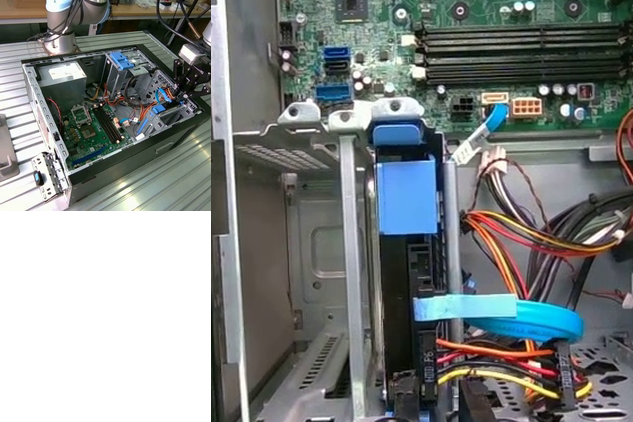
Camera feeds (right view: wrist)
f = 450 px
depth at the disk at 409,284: 0.17 m
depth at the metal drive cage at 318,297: 0.32 m
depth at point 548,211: 0.32 m
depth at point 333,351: 0.26 m
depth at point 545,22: 0.31 m
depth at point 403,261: 0.17 m
